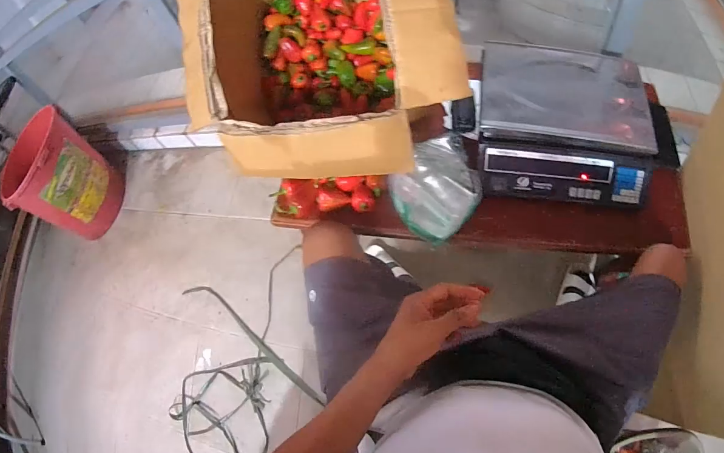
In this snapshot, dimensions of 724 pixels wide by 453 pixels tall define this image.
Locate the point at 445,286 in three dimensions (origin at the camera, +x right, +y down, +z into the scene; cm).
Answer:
(10.0, 7.3, 43.6)

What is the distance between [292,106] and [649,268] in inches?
28.06

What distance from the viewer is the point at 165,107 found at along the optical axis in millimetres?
1484

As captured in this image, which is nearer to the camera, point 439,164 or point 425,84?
point 425,84

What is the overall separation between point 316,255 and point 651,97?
0.871 meters

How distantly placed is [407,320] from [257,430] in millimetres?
896

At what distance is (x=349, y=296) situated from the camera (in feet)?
1.854

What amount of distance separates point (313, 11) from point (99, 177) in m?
1.275

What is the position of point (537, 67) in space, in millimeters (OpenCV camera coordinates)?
(339, -313, 627)

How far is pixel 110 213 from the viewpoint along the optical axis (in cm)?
151.8

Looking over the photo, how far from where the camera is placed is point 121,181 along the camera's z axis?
155.6cm

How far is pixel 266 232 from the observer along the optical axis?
1263mm

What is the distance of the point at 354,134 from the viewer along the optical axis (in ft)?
1.638

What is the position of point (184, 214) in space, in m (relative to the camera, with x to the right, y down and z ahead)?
(-0.733, -0.044, 1.411)

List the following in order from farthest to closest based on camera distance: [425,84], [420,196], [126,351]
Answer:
1. [126,351]
2. [420,196]
3. [425,84]

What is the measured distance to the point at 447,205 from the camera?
0.639 m

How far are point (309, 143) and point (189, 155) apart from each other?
1209mm

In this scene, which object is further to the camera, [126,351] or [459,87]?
[126,351]

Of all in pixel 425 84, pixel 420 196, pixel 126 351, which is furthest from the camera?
pixel 126 351

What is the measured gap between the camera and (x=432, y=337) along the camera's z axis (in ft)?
1.282

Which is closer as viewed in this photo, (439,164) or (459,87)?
(459,87)

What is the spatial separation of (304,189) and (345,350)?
32.7cm

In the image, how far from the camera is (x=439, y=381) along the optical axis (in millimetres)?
473
